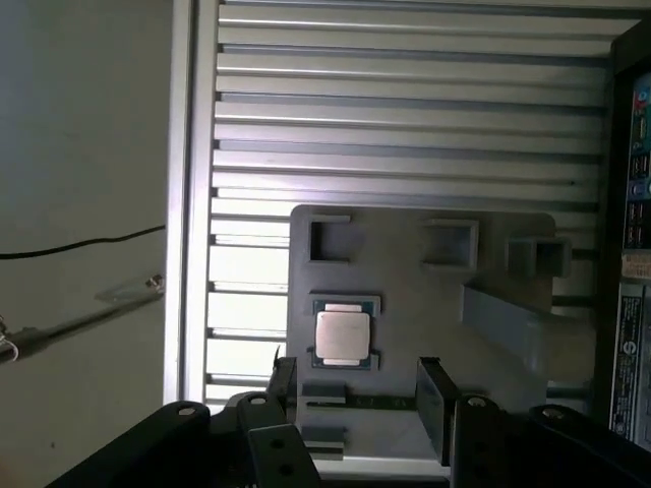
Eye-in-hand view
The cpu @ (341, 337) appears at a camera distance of 0.317 m.
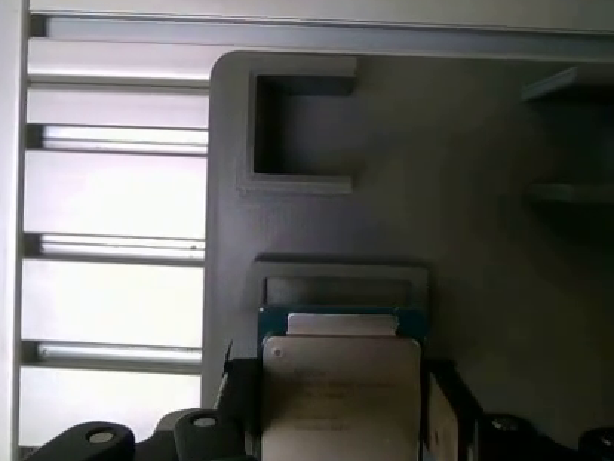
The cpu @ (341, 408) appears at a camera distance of 0.156 m.
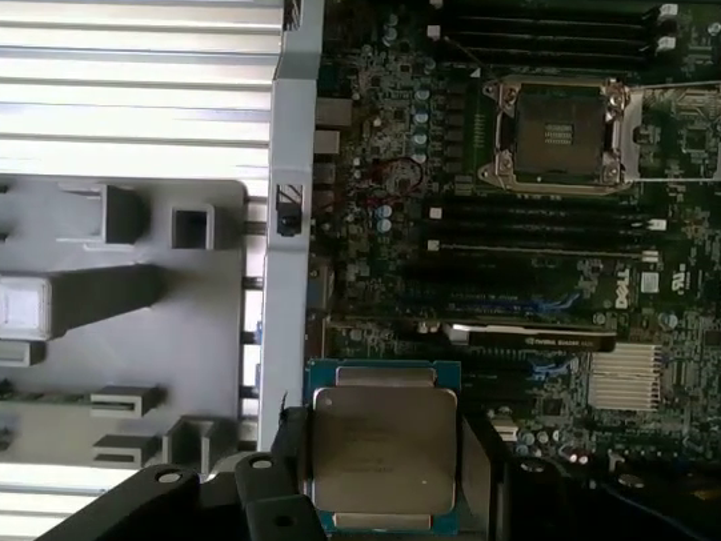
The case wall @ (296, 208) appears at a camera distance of 0.202 m.
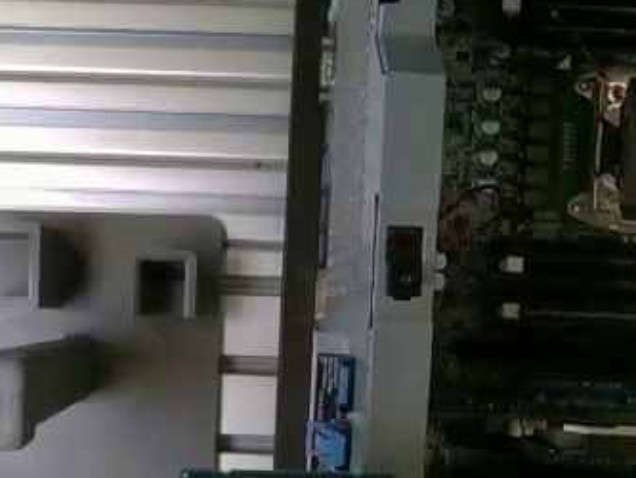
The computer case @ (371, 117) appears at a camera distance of 0.228 m.
